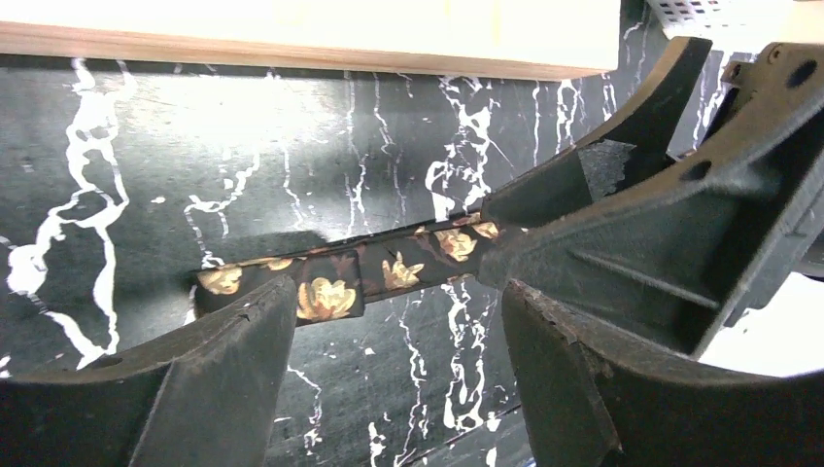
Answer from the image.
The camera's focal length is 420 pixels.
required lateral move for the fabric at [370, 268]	left
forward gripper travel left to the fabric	4 centimeters
